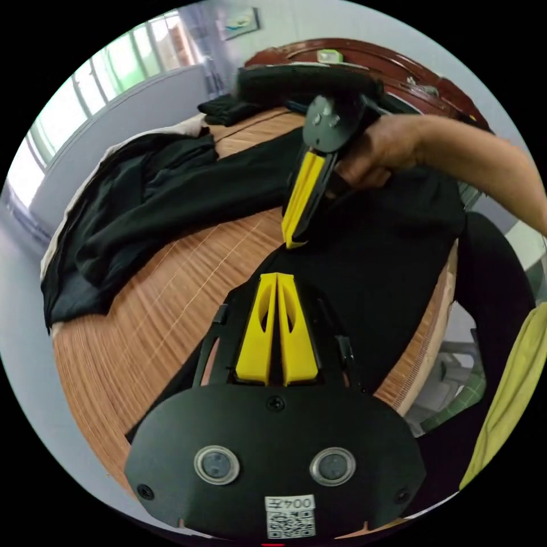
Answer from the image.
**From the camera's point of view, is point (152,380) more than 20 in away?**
No.

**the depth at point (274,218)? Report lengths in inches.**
14.0

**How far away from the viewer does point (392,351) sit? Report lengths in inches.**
7.9

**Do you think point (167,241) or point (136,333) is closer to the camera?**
point (136,333)

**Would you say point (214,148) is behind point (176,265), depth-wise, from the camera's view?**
Yes.

